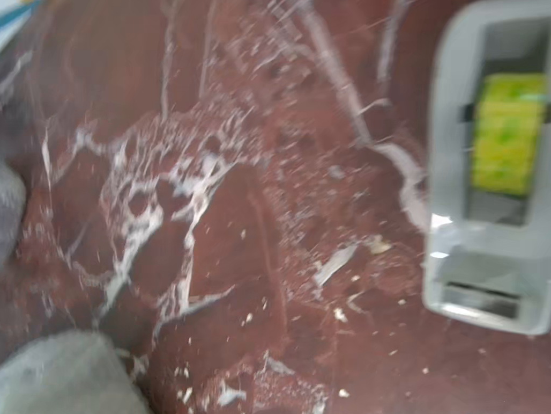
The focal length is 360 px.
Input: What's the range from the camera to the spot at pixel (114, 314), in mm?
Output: 318 millimetres
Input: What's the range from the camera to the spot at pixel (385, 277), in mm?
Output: 187 millimetres
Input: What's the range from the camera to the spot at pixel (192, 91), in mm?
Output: 287 millimetres
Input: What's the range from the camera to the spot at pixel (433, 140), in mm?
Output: 137 millimetres
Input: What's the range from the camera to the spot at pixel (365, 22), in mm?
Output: 208 millimetres
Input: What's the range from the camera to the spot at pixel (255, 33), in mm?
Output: 255 millimetres
